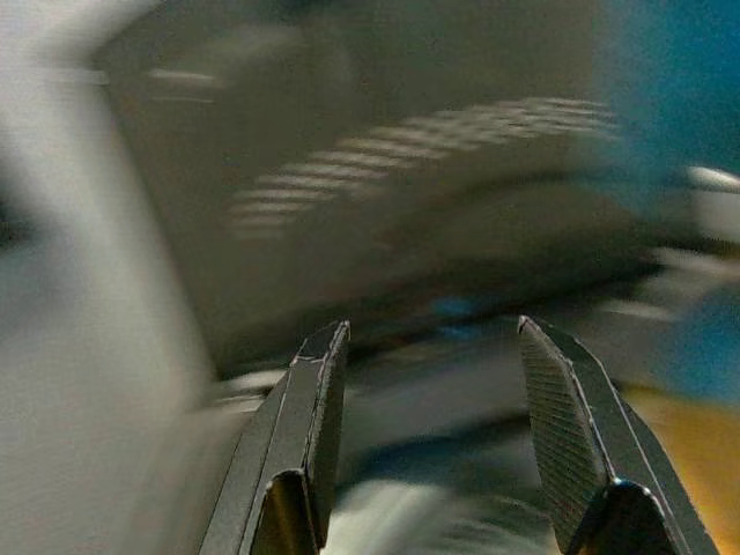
Pick the farther one: the spot at (x=528, y=320) or the spot at (x=324, y=259).
Comparing the spot at (x=324, y=259) and the spot at (x=528, y=320), the more distant object is the spot at (x=324, y=259).
distance from camera to the spot at (x=679, y=280)? Give it in millimetres.
The spot at (x=679, y=280) lies at roughly 360 millimetres from the camera.
For the spot at (x=191, y=216) and the spot at (x=665, y=476), how much farther from the camera is the first? Give it in millimetres.
Along the optical axis, the spot at (x=191, y=216) is offset behind the spot at (x=665, y=476) by 283 millimetres.
How far away from the viewer does the spot at (x=282, y=495) sit? Give it in millimetres.
Relative to the camera, the spot at (x=282, y=495) sits at a depth of 68 millimetres.
